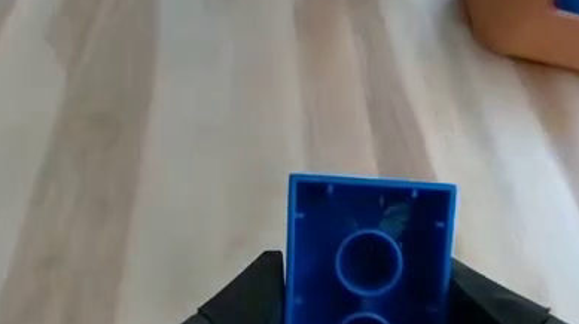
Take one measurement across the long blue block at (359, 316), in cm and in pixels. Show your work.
Real span ≈ 2.9 cm
Endpoints: (286, 314), (444, 320)
Apparent span = √((444 - 286)² + (320 - 314)²) = 158 px
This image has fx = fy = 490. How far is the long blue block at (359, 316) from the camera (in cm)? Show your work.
Distance from the camera = focal length × real span / apparent span = 490 × 2.9 / 158 = 9.0 cm
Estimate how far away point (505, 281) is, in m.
0.26
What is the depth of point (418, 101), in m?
0.33
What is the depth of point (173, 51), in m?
0.30
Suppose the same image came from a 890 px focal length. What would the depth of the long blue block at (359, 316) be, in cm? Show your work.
Distance from the camera = focal length × real span / apparent span = 890 × 2.9 / 158 = 16.3 cm
